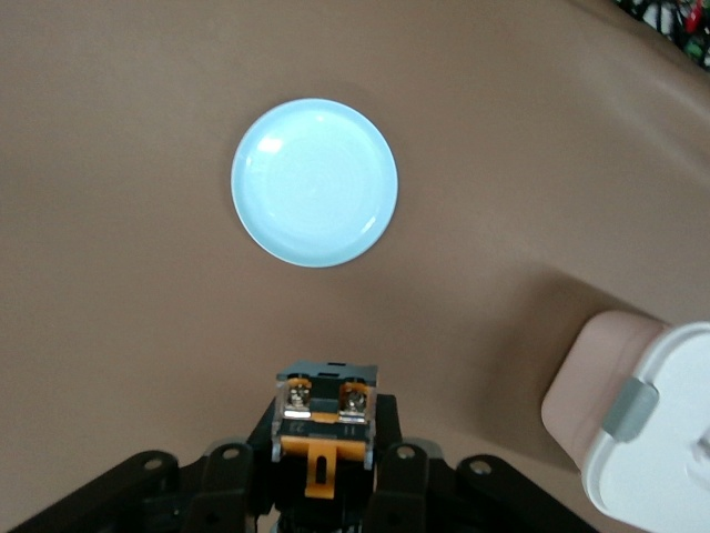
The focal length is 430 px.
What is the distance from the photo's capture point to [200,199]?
484 millimetres

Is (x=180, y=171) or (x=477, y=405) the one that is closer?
(x=180, y=171)

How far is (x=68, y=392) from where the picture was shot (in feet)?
1.649

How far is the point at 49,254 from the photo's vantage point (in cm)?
47.1

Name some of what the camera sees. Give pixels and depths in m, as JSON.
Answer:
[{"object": "orange switch", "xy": [324, 428], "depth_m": 0.127}]

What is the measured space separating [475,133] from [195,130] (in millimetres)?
323

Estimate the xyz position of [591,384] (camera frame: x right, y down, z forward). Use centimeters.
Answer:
(28.0, 13.6, 51.2)

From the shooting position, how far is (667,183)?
56.6 cm

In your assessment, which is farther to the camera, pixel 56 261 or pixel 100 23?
pixel 56 261

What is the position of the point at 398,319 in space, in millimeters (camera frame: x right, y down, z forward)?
(51, 61, 548)

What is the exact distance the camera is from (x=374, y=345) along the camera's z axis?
0.549m

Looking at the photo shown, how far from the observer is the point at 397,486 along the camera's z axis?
10.0 centimetres

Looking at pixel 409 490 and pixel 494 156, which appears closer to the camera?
pixel 409 490

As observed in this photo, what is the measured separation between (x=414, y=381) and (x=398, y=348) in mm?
53

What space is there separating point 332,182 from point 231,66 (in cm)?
16.5

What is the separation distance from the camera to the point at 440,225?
20.94 inches

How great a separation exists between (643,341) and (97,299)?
24.14 inches

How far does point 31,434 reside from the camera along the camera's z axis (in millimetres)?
506
